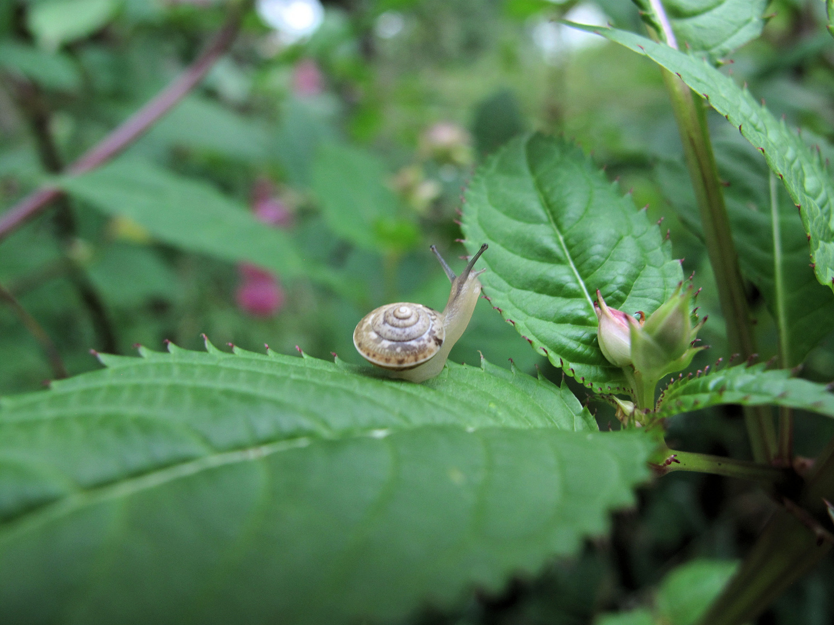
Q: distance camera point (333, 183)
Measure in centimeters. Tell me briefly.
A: Looking through the camera, point (333, 183) is about 21.4 cm away.
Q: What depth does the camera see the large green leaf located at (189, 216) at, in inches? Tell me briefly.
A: The large green leaf located at (189, 216) has a depth from the camera of 7.3 in.
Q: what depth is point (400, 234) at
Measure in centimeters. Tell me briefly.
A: The estimated depth of point (400, 234) from the camera is 19.6 cm.
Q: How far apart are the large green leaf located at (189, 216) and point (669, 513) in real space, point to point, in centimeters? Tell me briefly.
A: The estimated distance from point (669, 513) to the large green leaf located at (189, 216) is 16.0 cm.
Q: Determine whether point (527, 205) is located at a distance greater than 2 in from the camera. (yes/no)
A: yes
